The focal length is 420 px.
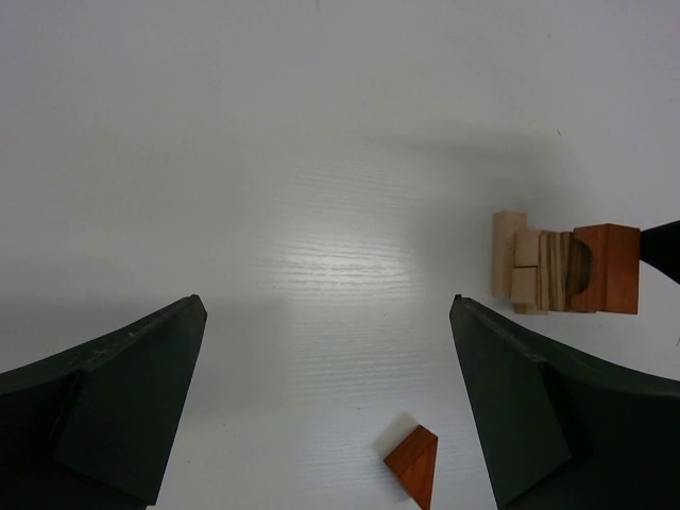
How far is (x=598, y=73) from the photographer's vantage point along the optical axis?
0.415 m

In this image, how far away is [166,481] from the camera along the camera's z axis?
280 millimetres

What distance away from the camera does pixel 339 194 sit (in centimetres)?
32.8

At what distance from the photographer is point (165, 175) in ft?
0.953

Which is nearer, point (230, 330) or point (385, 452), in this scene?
point (230, 330)

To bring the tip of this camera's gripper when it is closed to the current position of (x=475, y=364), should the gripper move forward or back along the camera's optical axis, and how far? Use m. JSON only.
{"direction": "back", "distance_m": 0.024}

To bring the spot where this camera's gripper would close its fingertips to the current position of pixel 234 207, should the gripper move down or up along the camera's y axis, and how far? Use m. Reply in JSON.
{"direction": "up", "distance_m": 0.053}

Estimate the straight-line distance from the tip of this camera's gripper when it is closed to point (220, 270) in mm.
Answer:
170

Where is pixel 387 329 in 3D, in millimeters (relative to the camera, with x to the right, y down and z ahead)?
(34, 59, 333)

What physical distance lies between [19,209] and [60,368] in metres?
0.239

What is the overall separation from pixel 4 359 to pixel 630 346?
518 millimetres

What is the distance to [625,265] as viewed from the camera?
277mm

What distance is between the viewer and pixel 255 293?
0.999 feet

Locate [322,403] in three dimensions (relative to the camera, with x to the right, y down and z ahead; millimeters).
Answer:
(-16, 112, 314)

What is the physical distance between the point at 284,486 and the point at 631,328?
35.9 centimetres

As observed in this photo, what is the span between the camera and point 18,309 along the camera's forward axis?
261 mm

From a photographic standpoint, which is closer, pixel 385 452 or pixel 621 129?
pixel 385 452

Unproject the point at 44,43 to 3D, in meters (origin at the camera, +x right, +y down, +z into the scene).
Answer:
(-0.198, -0.140, 0.273)

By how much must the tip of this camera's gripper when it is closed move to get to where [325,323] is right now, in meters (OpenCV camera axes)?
(-0.007, 0.033, 0.170)

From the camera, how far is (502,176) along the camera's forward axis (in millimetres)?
374

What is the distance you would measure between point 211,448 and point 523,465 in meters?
0.253

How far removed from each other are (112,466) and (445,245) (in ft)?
0.984

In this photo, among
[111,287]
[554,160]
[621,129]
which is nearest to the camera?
[111,287]

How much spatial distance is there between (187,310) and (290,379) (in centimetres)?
18.7

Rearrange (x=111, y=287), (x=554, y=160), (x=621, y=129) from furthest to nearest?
1. (x=621, y=129)
2. (x=554, y=160)
3. (x=111, y=287)

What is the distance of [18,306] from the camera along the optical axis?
0.261 m
